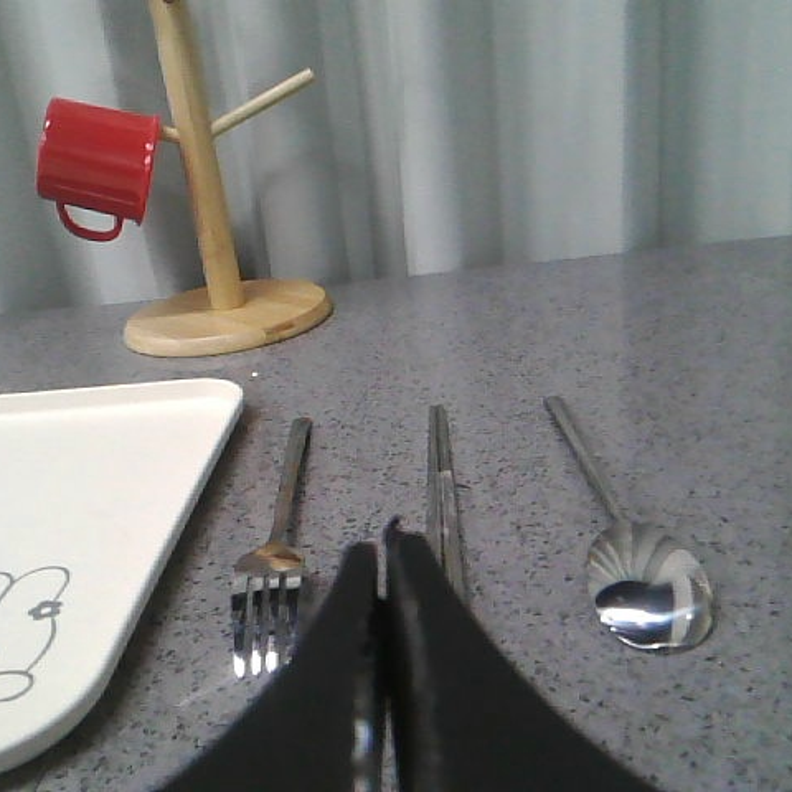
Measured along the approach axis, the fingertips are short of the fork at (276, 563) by 137 mm.
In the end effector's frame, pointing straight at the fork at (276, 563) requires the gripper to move down.
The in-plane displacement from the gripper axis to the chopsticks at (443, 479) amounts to 25 mm to the right and 91 mm down.
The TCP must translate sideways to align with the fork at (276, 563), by 37 mm to the left.
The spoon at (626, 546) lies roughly 194 mm from the fingertips.
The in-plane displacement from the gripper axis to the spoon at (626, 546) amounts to 85 mm to the right and 86 mm down.
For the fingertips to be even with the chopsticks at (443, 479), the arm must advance 210 mm.
